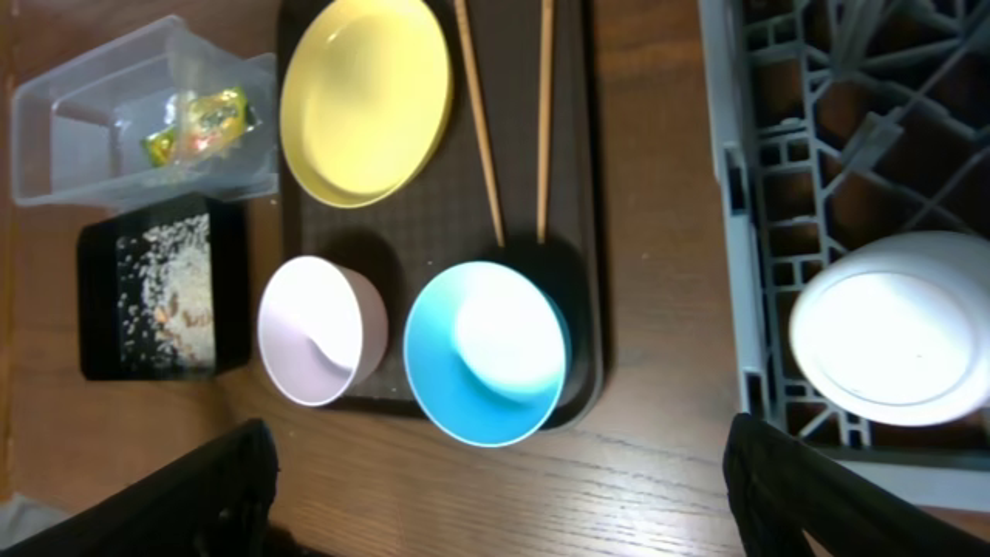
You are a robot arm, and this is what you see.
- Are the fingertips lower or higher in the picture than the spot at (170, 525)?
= higher
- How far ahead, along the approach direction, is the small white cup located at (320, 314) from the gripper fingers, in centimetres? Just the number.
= 31.9
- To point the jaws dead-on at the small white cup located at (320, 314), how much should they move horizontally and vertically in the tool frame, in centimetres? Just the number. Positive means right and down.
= [-15.3, 14.5]
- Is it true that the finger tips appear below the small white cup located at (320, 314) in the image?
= yes
